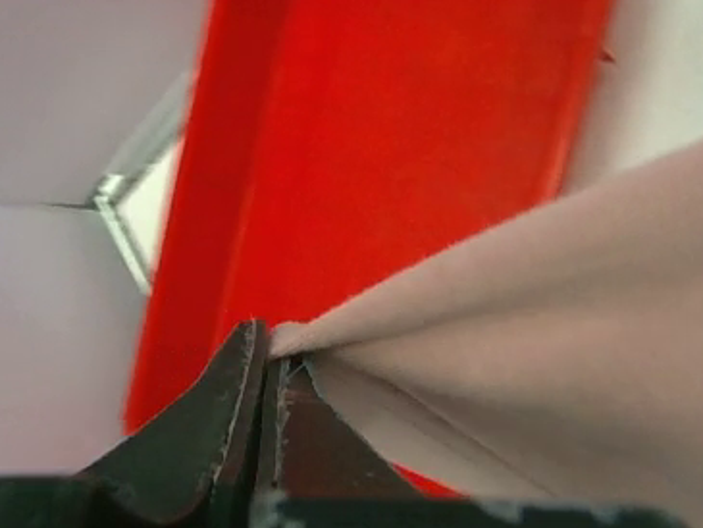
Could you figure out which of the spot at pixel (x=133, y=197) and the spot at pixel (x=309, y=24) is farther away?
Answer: the spot at pixel (x=133, y=197)
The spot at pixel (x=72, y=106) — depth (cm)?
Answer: 64.0 cm
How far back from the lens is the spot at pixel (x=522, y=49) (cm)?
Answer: 51.7 cm
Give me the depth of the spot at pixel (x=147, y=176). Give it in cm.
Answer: 72.9 cm
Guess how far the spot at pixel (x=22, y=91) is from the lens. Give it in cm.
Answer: 59.2 cm
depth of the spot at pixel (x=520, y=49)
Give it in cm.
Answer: 51.8 cm
